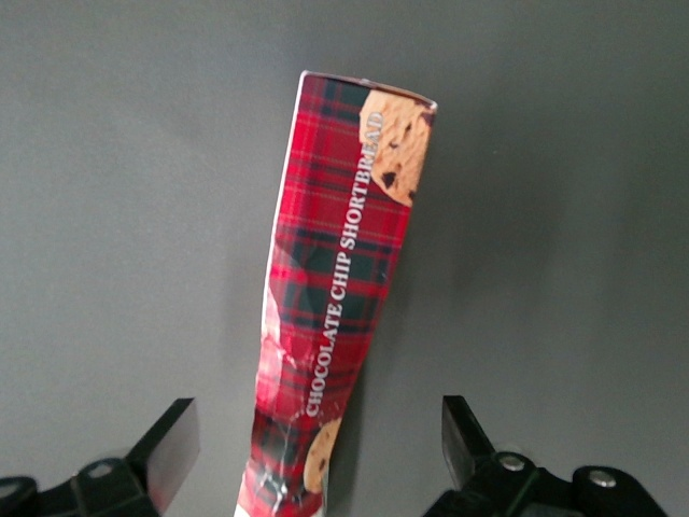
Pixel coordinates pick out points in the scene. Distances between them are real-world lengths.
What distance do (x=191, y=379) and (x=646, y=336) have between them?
0.267 metres

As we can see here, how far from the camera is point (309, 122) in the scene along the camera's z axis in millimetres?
127

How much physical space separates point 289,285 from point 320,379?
3.4 centimetres

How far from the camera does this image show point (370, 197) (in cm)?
13.1

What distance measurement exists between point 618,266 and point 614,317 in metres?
0.031

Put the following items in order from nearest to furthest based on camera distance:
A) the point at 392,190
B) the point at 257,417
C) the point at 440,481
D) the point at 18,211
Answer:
the point at 392,190, the point at 257,417, the point at 18,211, the point at 440,481

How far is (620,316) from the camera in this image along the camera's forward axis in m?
0.248

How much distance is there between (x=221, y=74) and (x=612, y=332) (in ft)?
0.850

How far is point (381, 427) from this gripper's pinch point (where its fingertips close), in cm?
9.8

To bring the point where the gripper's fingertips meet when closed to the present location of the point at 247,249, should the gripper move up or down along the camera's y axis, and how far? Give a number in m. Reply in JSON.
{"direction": "up", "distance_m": 0.060}

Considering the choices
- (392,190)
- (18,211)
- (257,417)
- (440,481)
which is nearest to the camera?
(392,190)

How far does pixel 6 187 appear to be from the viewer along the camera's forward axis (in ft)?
0.628

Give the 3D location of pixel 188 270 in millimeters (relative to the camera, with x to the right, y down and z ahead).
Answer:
(-79, 3, 209)

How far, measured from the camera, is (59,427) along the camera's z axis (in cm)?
22.1

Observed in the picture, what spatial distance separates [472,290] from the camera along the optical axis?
23.4cm

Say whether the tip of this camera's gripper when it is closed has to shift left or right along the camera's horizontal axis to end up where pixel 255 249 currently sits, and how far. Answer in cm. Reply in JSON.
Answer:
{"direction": "left", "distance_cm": 3.4}

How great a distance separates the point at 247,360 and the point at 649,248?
236 millimetres

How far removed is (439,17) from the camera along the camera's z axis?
0.643 feet

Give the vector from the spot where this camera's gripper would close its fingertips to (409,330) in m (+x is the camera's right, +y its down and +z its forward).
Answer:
(0.047, -0.015, 0.072)

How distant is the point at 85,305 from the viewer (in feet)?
0.683

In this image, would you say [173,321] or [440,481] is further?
[440,481]

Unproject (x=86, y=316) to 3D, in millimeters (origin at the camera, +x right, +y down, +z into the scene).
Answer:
(-132, 26, 209)

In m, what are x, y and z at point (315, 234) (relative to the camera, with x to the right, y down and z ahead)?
(-0.010, -0.009, 0.130)

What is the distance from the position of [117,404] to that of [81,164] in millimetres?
125

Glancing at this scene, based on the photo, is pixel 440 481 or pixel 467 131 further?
pixel 440 481

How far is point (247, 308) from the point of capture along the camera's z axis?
0.217 m

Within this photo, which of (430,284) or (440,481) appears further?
(440,481)
